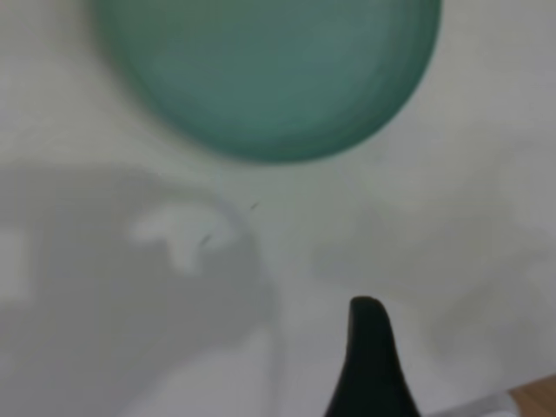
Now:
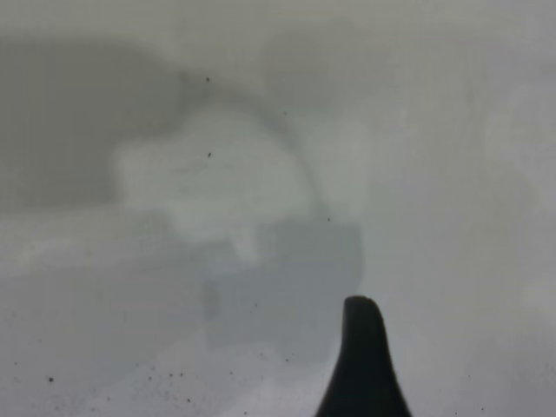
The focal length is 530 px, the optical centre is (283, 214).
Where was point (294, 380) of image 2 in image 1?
[195, 170]
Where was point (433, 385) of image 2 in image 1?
[302, 193]
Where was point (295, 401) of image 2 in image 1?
[197, 184]
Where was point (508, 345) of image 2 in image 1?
[364, 175]
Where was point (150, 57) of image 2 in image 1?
out of view
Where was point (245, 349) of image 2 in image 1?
[160, 143]
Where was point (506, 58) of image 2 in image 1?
out of view
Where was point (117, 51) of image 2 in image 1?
out of view
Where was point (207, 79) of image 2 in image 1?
out of view
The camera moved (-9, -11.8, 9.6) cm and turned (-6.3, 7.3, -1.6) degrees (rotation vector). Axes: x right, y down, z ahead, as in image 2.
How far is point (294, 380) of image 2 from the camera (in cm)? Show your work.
Same point in image 1: (195, 170)
Lens distortion: small
Corrected for the turn = (195, 170) rotated by (6.3, -7.3, 1.6) degrees = (124, 105)
Parallax in y = 105 - 380 = -275 px
Pixels from centre = 105 - 214 = -109 px
Depth = (focal length · move down - pixels from centre · move ahead) / parallax = (530 · (-11.8) - (-109) · 9.6) / (-275) = (-6254 - (-1046.4)) / (-275) = -5207.6 / (-275) = 18.9 cm
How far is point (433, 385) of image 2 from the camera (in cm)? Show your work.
Same point in image 1: (302, 193)
Lens distortion: small
Corrected for the turn = (302, 193) rotated by (6.3, -7.3, 1.6) degrees = (236, 133)
Parallax in y = 133 - 385 = -252 px
Pixels from centre = 133 - 214 = -81 px
Depth = (focal length · move down - pixels from centre · move ahead) / parallax = (530 · (-11.8) - (-81) · 9.6) / (-252) = (-6254 - (-777.6)) / (-252) = -5476.4 / (-252) = 21.7 cm
